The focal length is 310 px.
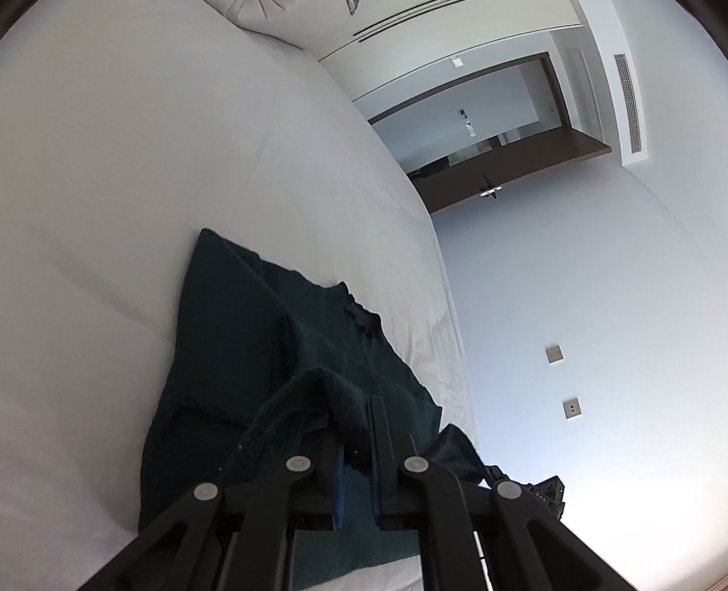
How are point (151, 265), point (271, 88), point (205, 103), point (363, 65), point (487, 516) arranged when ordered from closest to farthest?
point (487, 516)
point (151, 265)
point (205, 103)
point (271, 88)
point (363, 65)

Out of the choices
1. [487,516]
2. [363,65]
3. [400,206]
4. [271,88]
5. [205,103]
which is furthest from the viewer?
[363,65]

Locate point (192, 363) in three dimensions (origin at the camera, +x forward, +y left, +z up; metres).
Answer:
(0.175, 0.113, -0.043)

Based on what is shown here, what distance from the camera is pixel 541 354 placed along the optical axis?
4.621ft

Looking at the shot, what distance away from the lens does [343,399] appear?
3.98 inches

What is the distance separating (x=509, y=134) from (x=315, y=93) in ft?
12.243

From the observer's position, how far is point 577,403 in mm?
1173

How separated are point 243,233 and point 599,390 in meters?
1.637

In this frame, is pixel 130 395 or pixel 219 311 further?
pixel 219 311

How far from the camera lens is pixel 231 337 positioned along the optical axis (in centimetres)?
21.3

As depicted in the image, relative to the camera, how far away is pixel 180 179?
0.774 ft

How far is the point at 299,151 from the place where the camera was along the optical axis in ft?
1.586

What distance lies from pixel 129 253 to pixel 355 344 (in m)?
0.279

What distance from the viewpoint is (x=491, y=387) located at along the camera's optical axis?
4.810ft

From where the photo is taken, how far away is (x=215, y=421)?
6.88 inches

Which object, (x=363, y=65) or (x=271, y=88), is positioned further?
(x=363, y=65)

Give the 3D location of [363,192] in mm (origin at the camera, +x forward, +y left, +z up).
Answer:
(698, 1, 245)

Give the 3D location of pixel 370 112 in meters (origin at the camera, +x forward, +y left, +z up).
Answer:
(2.221, -0.066, 1.530)

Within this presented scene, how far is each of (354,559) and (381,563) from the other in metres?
0.062

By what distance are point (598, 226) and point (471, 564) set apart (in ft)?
7.301

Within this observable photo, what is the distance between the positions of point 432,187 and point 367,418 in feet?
8.169

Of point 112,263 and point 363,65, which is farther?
point 363,65

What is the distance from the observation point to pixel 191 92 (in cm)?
28.5
